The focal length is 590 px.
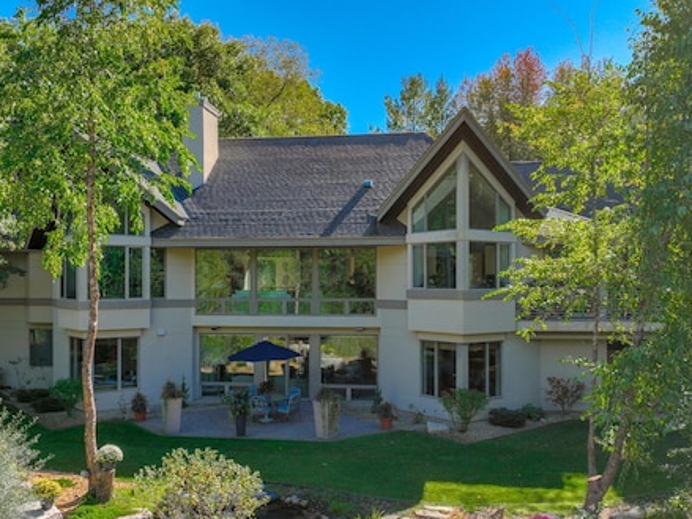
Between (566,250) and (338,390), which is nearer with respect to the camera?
(566,250)

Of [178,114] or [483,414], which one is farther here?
[483,414]

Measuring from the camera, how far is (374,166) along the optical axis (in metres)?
22.0

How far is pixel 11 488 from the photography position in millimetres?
7213

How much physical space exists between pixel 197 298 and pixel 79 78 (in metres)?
10.9

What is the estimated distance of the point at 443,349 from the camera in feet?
58.2

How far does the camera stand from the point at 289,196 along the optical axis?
820 inches

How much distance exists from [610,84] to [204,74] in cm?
2907

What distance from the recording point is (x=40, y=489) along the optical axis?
1005 centimetres

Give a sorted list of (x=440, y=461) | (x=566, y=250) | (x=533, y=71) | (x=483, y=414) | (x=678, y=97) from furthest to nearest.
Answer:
1. (x=533, y=71)
2. (x=483, y=414)
3. (x=440, y=461)
4. (x=566, y=250)
5. (x=678, y=97)

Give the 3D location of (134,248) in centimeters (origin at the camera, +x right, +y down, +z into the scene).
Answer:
(-664, -34, 1842)

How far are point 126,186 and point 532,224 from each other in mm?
7174

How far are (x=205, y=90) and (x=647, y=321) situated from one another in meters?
29.4

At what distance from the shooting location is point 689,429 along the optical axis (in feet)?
28.6

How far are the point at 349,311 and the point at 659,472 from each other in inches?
387

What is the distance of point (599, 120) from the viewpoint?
10009mm

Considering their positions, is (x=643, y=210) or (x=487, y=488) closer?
(x=643, y=210)

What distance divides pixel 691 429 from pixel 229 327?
46.1 ft

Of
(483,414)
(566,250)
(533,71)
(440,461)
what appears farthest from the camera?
(533,71)

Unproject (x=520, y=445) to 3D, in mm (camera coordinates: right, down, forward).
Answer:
(4460, 4764, 15149)

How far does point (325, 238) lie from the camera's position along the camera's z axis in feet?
61.2

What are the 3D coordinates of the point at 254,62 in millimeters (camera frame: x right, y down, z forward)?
(-6092, -13015, 39645)

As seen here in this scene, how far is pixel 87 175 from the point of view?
10415 mm
